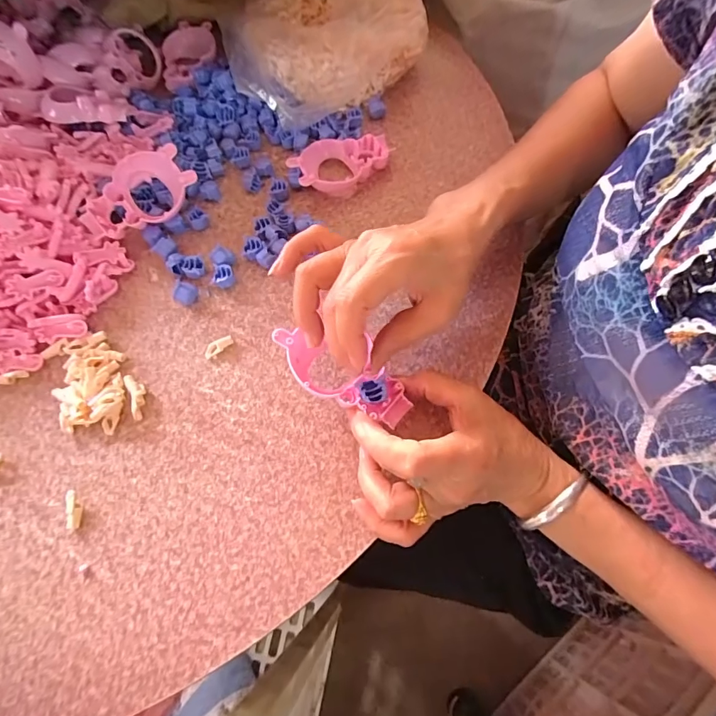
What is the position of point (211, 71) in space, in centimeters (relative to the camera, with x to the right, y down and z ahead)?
(-16.8, -32.8, 46.8)

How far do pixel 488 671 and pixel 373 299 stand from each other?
0.995 meters

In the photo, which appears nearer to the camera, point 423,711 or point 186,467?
point 186,467

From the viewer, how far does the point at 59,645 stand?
255mm

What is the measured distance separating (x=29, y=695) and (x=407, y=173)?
0.491 metres

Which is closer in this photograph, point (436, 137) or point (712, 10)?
point (712, 10)

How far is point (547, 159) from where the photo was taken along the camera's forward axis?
30.7 cm

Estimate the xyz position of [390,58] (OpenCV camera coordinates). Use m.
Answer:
(0.035, -0.316, 0.433)

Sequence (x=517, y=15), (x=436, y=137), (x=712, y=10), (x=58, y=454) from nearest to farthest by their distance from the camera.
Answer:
(x=712, y=10), (x=58, y=454), (x=436, y=137), (x=517, y=15)

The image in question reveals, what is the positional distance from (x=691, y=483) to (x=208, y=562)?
28.1 cm

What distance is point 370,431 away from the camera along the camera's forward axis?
0.782ft

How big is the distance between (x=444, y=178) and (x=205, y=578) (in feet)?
1.310

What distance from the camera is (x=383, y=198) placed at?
399 millimetres

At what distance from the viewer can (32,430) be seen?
1.031 ft

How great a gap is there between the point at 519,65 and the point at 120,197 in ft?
1.698

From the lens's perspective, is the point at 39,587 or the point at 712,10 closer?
the point at 712,10

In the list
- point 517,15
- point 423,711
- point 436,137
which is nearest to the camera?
point 436,137

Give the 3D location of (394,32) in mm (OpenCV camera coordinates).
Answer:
(38, -339, 427)

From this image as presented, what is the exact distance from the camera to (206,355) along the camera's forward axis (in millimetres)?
332

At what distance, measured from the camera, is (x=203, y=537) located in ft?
0.909

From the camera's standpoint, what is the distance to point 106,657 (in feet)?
0.823

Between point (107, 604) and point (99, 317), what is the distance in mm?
223

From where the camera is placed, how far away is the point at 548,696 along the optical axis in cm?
75.2
